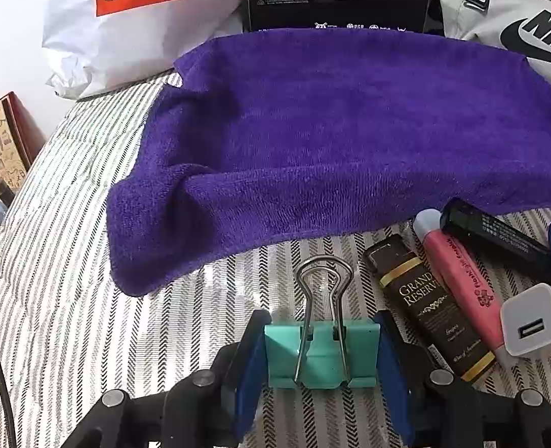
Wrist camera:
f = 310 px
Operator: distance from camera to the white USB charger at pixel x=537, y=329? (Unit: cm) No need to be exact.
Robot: It's roughly 8 cm from the lens.
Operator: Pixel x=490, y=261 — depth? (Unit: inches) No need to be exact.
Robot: The camera is 5 in from pixel x=490, y=261.
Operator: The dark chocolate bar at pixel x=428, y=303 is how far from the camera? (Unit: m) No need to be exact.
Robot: It's roughly 0.12 m from the lens.
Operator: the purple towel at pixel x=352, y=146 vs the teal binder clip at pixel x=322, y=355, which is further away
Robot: The farther one is the purple towel.
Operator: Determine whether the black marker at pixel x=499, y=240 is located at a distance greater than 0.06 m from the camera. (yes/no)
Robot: Yes.
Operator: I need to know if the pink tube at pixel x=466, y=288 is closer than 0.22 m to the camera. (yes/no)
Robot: Yes.
